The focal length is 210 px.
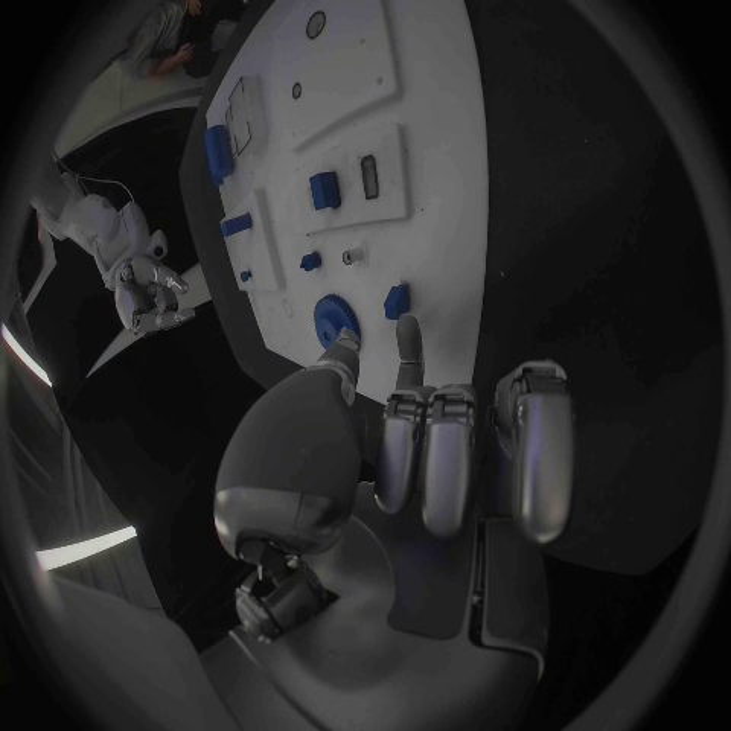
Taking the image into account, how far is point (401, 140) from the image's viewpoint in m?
0.10

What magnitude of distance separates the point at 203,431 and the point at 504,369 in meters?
1.49

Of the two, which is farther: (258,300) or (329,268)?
(258,300)

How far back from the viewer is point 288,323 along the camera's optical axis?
11.72 inches

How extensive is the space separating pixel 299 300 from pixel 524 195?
248 mm

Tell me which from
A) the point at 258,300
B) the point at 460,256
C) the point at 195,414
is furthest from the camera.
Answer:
the point at 195,414

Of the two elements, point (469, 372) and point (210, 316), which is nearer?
point (469, 372)

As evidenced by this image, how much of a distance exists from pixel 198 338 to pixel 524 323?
1.69 metres

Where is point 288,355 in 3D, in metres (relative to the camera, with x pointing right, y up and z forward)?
(-0.144, 0.017, 0.350)

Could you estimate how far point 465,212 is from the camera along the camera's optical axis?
0.349ft

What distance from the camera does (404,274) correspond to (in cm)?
15.3

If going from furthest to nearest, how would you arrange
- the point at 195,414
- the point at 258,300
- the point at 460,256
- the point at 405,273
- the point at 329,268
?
the point at 195,414 > the point at 258,300 > the point at 329,268 > the point at 405,273 > the point at 460,256

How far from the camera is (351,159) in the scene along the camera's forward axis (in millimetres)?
120

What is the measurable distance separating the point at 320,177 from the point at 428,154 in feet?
0.25

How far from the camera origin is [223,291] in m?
0.45

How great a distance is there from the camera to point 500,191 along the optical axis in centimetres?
9.1

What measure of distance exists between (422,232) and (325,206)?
7.3cm

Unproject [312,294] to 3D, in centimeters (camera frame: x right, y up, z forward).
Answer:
(-6.7, 6.8, 23.2)

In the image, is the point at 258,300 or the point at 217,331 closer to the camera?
the point at 258,300

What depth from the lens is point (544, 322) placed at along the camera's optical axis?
0.11 m

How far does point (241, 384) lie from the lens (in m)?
1.29

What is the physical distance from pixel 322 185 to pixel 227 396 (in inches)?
57.37

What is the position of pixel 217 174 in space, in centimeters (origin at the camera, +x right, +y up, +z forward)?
(-20.7, 21.0, 18.8)
